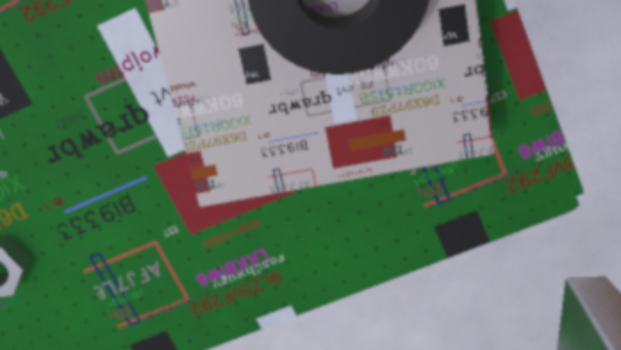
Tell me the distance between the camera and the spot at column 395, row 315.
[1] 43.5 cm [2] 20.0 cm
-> [1] 43.5 cm
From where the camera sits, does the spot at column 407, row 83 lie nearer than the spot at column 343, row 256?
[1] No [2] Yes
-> [2] Yes
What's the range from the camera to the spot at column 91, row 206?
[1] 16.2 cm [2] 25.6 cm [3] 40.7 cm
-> [3] 40.7 cm
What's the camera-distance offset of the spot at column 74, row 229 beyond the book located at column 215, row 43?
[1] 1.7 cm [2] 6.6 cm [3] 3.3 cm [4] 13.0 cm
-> [2] 6.6 cm
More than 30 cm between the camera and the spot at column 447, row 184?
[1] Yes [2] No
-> [1] Yes
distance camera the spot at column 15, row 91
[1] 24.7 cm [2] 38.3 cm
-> [2] 38.3 cm
